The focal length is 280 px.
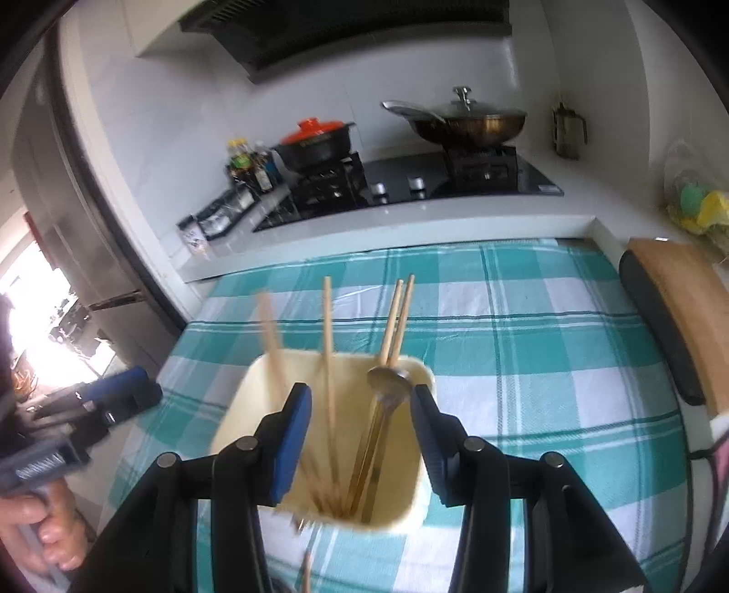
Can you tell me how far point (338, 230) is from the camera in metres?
0.548

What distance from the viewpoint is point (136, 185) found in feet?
1.692

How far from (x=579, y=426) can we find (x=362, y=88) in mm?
1075

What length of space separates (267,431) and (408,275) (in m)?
0.419

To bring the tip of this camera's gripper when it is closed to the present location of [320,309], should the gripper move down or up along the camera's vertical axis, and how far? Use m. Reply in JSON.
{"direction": "up", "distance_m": 0.046}

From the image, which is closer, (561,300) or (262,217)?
(561,300)

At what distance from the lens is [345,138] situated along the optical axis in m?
0.662

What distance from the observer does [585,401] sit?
9.19 inches

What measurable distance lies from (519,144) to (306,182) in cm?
76.4

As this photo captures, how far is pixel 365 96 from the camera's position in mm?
759

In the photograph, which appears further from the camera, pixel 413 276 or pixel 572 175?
pixel 572 175

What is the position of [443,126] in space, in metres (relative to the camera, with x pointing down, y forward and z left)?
(-0.416, 0.494, -0.184)

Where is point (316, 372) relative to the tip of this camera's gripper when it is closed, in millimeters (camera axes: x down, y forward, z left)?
(13, 105, 37)

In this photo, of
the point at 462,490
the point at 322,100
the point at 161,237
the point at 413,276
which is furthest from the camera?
the point at 322,100

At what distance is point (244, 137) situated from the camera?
911 millimetres

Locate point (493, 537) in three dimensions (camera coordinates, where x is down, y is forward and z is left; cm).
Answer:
(4.8, 4.1, -2.9)

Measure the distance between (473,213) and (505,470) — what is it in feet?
1.645

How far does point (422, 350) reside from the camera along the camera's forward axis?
1.180ft

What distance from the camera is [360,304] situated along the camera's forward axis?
1.494 feet

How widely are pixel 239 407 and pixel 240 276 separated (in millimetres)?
492

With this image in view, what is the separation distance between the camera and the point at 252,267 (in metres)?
0.637

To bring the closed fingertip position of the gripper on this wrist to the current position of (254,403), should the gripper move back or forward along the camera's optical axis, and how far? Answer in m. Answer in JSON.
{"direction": "forward", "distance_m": 0.099}

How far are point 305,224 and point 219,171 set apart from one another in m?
0.548

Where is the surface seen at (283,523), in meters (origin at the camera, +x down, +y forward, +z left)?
(0.228, 0.236, 0.084)

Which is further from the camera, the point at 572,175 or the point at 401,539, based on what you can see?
the point at 572,175

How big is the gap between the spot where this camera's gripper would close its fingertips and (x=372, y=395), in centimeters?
9.5

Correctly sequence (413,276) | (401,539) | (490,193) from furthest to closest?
(490,193)
(413,276)
(401,539)
